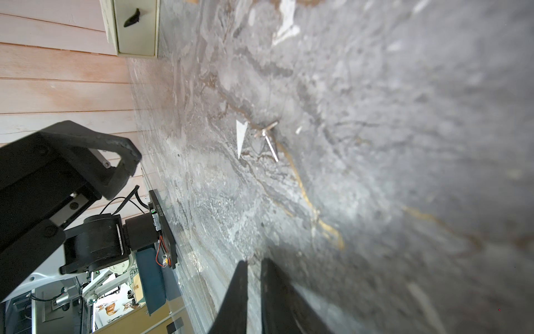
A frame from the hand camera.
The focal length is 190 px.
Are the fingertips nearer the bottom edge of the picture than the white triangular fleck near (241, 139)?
yes

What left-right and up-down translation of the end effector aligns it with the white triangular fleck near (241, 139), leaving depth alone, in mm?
left 9 millimetres, up 56 millimetres

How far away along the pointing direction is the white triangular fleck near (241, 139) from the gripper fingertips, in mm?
~29 millimetres

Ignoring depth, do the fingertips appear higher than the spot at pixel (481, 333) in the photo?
yes

